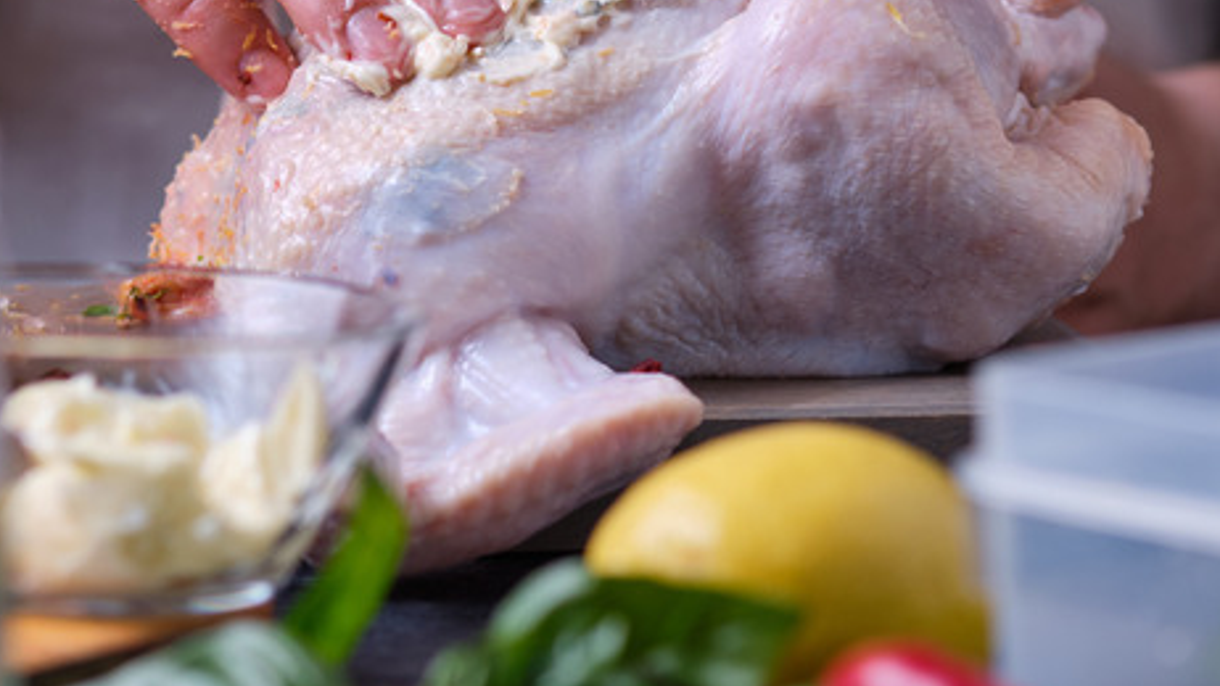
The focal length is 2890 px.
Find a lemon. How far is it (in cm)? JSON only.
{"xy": [812, 534], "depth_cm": 51.6}
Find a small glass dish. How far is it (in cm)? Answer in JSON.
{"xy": [178, 431], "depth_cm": 57.0}
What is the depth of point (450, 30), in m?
0.74
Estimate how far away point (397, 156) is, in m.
0.72
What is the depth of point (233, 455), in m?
0.58
